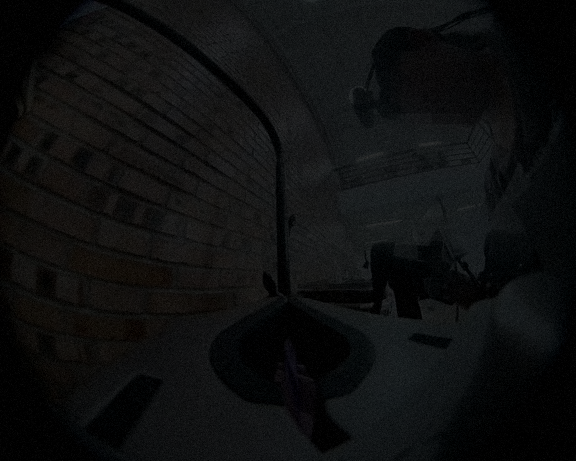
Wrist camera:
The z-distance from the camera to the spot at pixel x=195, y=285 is 303mm.
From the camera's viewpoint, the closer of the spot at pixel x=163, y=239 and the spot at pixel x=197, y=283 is the spot at pixel x=163, y=239.
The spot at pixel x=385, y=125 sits 3463mm from the camera.
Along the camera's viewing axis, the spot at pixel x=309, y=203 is 1264mm out.
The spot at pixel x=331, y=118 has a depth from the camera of 3701mm.
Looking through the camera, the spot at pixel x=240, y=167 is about 521mm away.
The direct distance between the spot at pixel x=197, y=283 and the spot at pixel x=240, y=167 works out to 456mm.
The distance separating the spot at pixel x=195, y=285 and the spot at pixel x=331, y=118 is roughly 5424mm.
